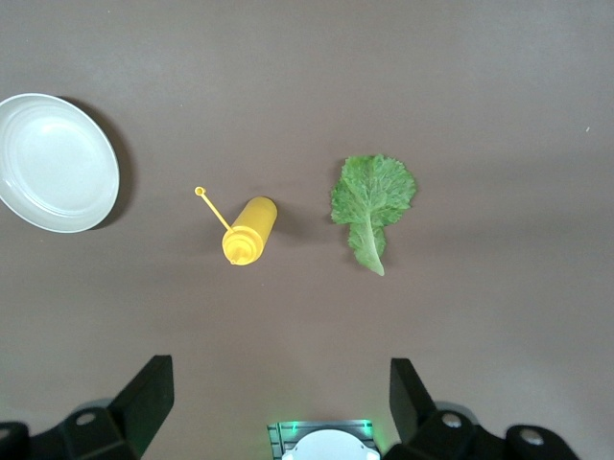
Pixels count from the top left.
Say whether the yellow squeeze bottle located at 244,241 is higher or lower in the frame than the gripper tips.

higher

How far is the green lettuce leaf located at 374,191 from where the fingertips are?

0.387 m

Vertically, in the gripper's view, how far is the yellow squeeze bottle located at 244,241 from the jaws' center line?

up: 0.019 m

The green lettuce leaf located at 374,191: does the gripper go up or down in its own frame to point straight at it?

up

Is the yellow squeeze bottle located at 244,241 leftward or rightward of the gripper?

left

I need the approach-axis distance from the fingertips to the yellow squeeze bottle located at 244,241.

0.252 m

